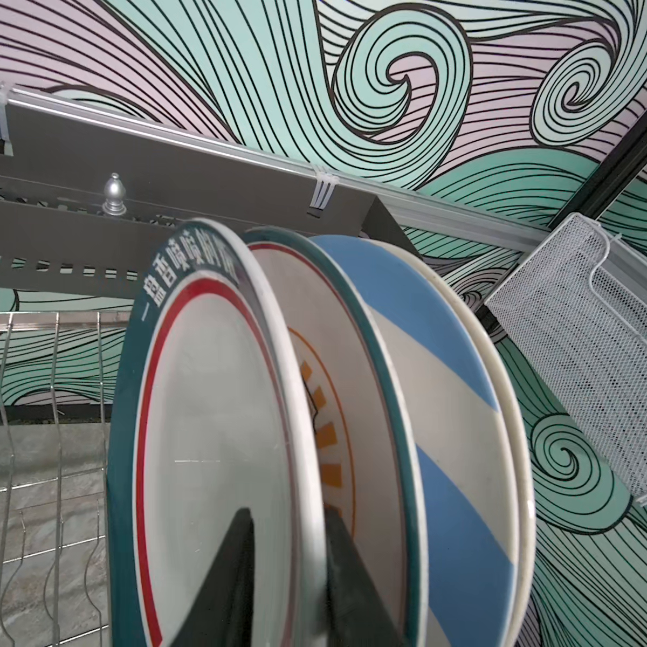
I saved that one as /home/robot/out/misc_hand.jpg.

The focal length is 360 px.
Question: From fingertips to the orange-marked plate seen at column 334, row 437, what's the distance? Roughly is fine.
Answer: 0.03m.

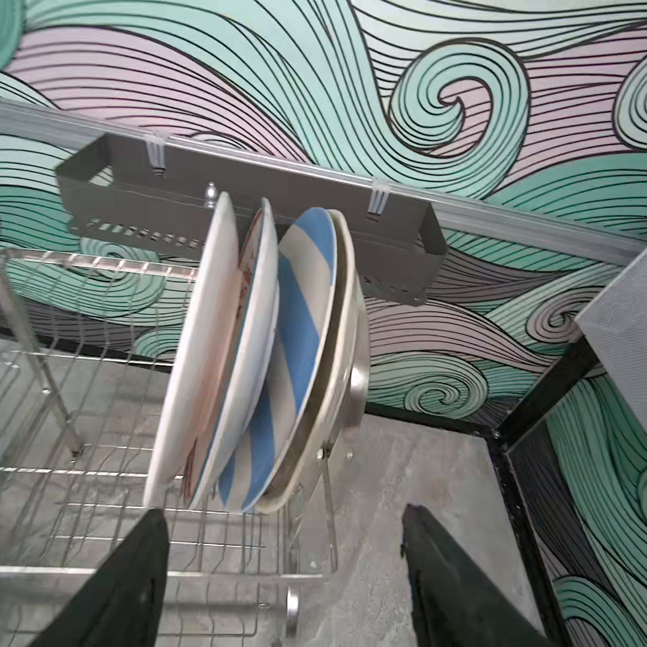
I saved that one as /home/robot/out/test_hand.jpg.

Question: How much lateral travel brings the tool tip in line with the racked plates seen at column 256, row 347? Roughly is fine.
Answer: Left 0.01m.

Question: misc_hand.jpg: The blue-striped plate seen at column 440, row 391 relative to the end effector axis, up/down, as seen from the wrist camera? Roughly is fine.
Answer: Up 0.01m.

